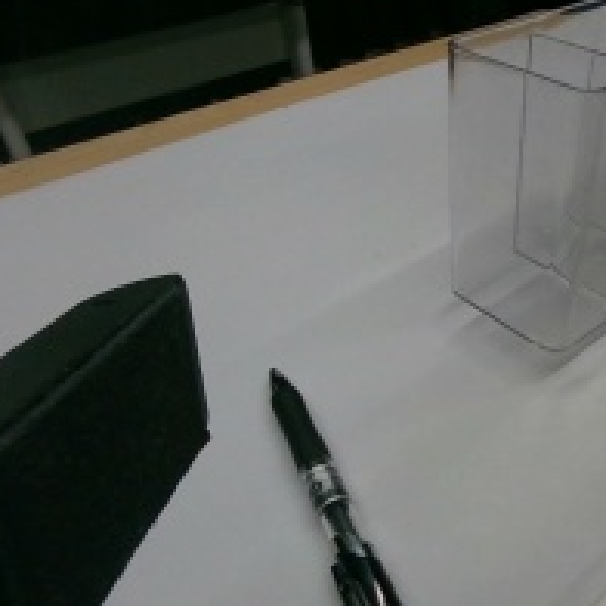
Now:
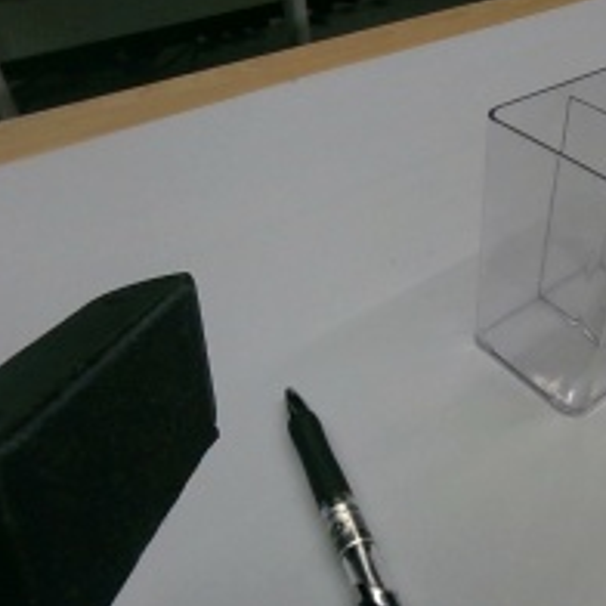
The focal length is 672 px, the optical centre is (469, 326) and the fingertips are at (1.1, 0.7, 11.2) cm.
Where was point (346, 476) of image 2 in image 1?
[326, 442]
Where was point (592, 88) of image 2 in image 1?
[555, 27]
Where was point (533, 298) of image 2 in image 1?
[508, 251]
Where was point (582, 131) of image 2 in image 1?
[548, 56]
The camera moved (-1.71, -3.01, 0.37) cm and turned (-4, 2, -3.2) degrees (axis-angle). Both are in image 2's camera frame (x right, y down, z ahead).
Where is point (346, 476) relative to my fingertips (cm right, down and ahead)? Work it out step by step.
In image 1: (326, 442)
Lens distortion: small
With the camera's turn undone = (326, 442) rotated by (4, -2, 3.2) degrees = (298, 386)
Disparity in y = 386 - 476 = -90 px
Pixels from centre = 386 - 326 = 60 px
Depth = (focal length * move down - pixels from centre * move ahead) / disparity = (672 * (-3.01) - 60 * 0.37) / (-90) = (-2022.72 - 22.2) / (-90) = -2044.92 / (-90) = 22.7 cm
Right of the camera = (x - centre x) * depth / focal length = (346 - 469) * 22.7 / 672 = -4.2 cm
Down from the camera = (y - centre y) * depth / focal length = (476 - 326) * 22.7 / 672 = 5.1 cm
From the fingertips = (right, down, depth) - fingertips = (-4.2, 5.1, 22.7) - (1.1, 0.7, 11.2) = (-5.3, 4.4, 11.5) cm
Would closing now pinch that exact spot? no
